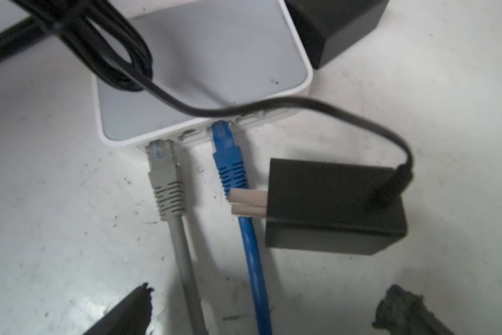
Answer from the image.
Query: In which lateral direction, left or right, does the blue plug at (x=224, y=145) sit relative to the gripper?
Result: left
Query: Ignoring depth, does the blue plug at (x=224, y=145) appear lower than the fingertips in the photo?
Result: no
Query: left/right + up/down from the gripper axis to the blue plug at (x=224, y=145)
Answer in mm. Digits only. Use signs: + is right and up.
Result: [-20, 43]
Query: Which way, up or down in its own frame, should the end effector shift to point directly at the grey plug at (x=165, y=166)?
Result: up
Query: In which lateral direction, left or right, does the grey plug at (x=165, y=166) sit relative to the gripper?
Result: left
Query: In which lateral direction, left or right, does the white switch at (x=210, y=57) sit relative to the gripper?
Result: left
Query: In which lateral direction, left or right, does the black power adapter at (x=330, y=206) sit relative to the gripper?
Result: right
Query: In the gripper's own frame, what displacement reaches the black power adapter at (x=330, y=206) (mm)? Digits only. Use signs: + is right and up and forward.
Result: [24, 35, 9]
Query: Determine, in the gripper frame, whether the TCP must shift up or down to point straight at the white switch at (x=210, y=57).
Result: up
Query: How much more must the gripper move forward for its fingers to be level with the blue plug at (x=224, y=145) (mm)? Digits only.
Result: 44
